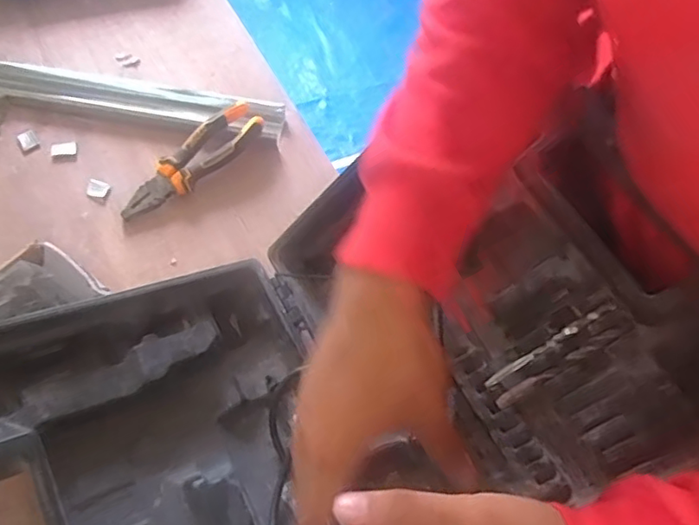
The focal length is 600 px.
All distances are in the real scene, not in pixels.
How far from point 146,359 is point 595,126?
39.4 centimetres

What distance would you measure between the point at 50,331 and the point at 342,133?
54.16 inches

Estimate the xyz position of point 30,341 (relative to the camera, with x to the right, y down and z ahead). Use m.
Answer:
(-0.261, 0.065, 0.470)

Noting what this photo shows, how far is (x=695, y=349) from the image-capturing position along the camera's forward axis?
0.43 m

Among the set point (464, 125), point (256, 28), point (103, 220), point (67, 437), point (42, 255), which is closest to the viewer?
point (464, 125)

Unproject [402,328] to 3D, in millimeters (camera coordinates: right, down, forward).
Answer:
(26, 33, 301)

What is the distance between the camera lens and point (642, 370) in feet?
1.44

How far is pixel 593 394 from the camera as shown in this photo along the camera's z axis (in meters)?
0.45

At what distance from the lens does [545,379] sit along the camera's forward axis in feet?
1.55

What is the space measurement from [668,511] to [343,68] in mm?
1737

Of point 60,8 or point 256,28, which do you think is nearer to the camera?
point 60,8

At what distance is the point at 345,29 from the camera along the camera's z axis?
1.97 m

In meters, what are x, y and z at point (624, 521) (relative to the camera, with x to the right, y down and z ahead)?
(0.119, 0.112, 0.269)

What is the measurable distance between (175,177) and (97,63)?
0.806ft

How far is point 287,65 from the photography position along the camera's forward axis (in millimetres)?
1873

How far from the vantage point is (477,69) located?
0.31m

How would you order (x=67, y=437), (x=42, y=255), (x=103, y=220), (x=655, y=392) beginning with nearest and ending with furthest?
(x=655, y=392) < (x=67, y=437) < (x=42, y=255) < (x=103, y=220)

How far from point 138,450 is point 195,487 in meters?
0.07

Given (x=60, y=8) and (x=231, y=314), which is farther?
(x=60, y=8)

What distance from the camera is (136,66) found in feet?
2.55

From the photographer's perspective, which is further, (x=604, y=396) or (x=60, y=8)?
(x=60, y=8)

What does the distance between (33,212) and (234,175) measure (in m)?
0.23

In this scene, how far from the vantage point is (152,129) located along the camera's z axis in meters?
0.72
